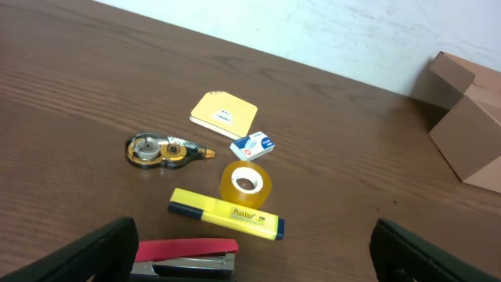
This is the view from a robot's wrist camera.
<question>Looking at the image, how far left or right of the fingertips is the stapler at pixel [188, 257]?</question>
<answer>left 5.2 centimeters</answer>
<question>How far does the arm still need to advance before the fingertips are even with the stapler at pixel [188, 257]?</question>
<answer>7.3 centimeters</answer>
<question>Gripper-frame vertical error to the stapler at pixel [188, 257]?</question>
<answer>down 10.3 centimeters</answer>
